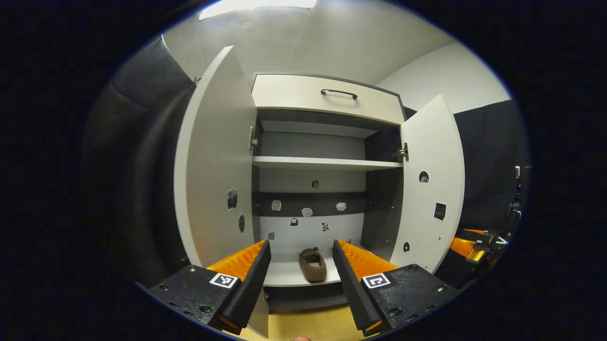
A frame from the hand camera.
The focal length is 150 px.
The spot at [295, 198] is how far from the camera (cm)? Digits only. 61.7
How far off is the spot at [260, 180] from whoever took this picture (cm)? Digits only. 60.4
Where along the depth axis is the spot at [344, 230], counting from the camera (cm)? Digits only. 63.6
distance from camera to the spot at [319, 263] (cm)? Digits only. 43.5
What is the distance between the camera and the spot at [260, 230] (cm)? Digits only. 58.3
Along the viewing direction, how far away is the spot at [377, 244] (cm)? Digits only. 50.6
